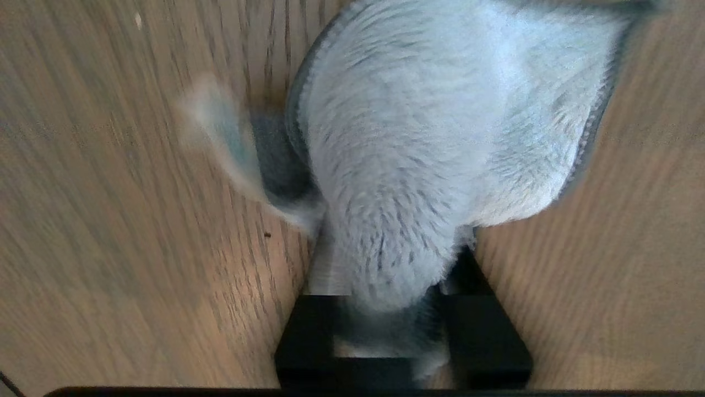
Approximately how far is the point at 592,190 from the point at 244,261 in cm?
15.8

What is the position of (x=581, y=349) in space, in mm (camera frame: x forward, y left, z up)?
(207, -134, -83)

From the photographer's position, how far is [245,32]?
116mm

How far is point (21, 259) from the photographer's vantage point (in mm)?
175

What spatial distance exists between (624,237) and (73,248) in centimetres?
25.7

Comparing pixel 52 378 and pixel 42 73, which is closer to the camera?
pixel 42 73

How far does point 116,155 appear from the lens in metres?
0.143

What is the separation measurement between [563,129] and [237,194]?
12.3 centimetres

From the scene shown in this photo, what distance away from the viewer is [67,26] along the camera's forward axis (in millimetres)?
116

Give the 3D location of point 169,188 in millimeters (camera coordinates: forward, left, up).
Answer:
(152, 77, 8)

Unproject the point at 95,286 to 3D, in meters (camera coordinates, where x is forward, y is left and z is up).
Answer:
(0.185, 0.133, -0.041)

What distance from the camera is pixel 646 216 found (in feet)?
0.506

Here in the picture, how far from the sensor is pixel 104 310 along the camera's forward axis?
196 mm

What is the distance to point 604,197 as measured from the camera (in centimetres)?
14.9

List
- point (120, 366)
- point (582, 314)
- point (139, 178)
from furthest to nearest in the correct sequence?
point (120, 366) > point (582, 314) > point (139, 178)

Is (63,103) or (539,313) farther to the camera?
(539,313)

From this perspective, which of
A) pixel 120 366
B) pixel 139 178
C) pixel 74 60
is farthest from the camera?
pixel 120 366

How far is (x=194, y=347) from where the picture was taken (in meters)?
0.214

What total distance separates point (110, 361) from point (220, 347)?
0.073m

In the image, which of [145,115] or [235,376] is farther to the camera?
[235,376]

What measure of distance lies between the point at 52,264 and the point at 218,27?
149mm

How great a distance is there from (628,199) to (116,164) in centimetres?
21.2

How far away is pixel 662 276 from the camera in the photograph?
0.173 metres
